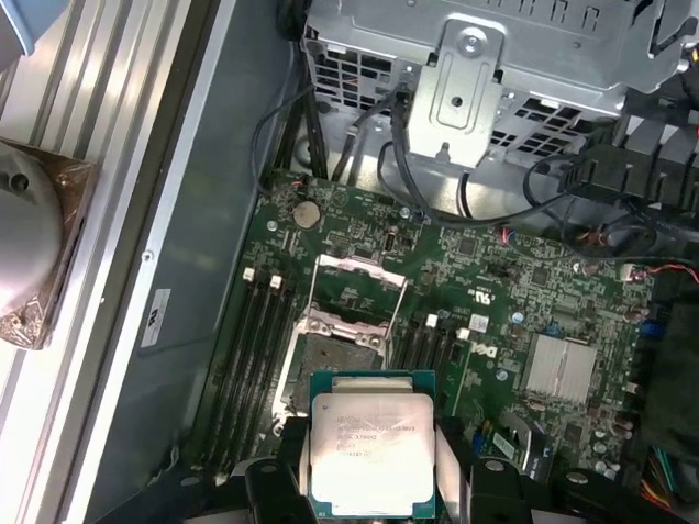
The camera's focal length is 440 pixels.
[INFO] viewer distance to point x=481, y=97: 25.3 centimeters.
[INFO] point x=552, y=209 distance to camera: 32.9 centimeters.
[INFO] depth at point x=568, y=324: 32.3 centimeters.
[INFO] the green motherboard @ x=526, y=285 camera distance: 32.6 centimeters.
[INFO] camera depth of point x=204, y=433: 32.0 centimeters.
